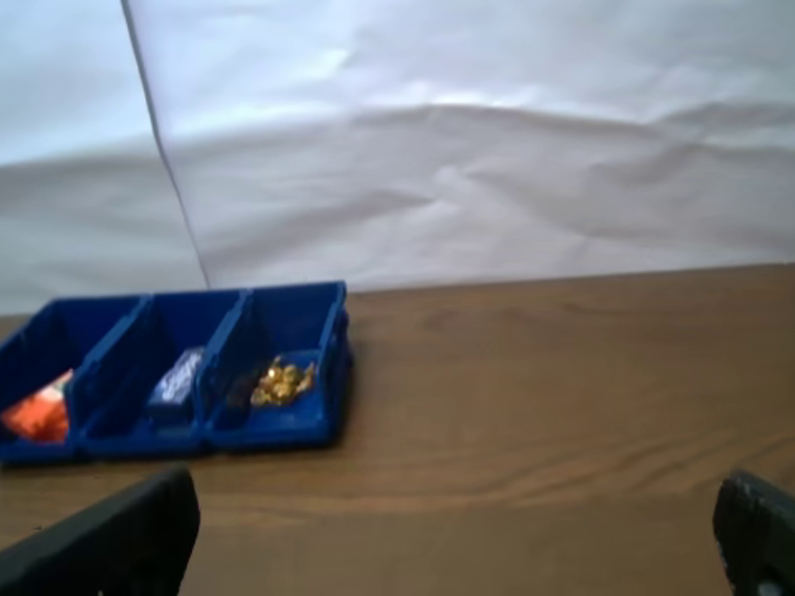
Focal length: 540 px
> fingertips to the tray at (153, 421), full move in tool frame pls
left: 0.268 meters, down: 0.231 meters, forward: 0.277 meters
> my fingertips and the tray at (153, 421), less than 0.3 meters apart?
no
